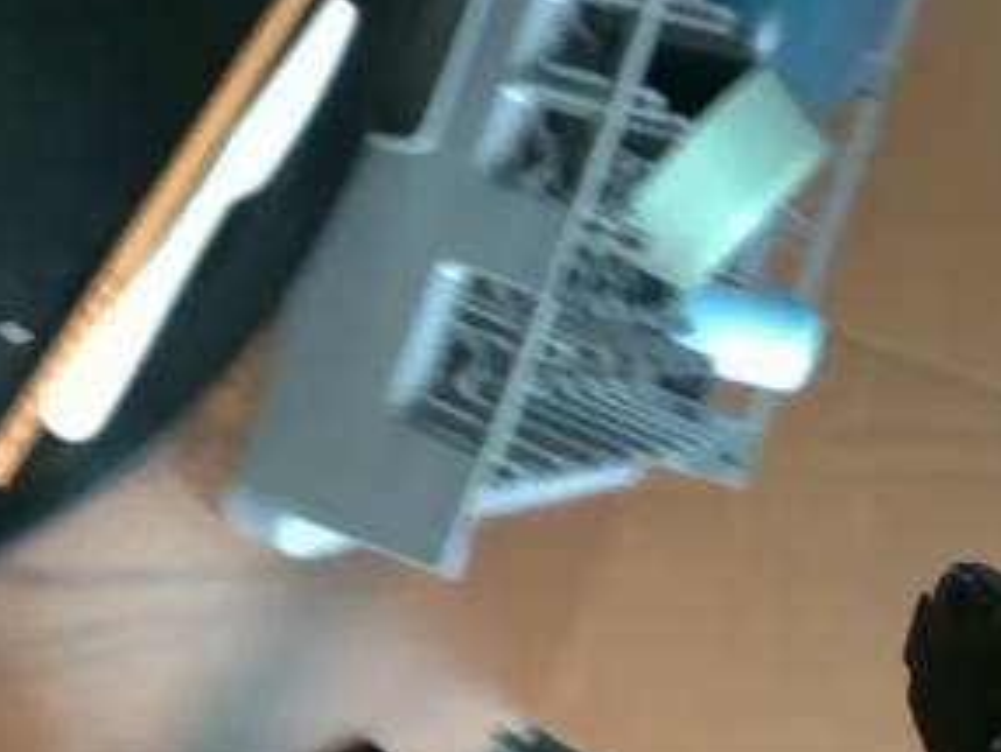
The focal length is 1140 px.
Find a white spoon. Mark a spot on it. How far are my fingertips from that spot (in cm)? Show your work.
Where the fingertips would meet: at (368, 630), depth ≈ 9.5 cm
White spoon: at (85, 389), depth ≈ 35.7 cm
Ahead = object depth − fingertip depth = 35.7 − 9.5 = 26.2 cm
Right of the fingertips ≈ -9.1 cm
Down from the fingertips ≈ 1.7 cm
Distance = √(ahead² + right² + down²) = √(26.2² + (-9.1)² + 1.7²) = 27.8 cm
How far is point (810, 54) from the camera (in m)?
0.601
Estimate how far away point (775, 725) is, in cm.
89.3
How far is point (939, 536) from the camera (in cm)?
86.4
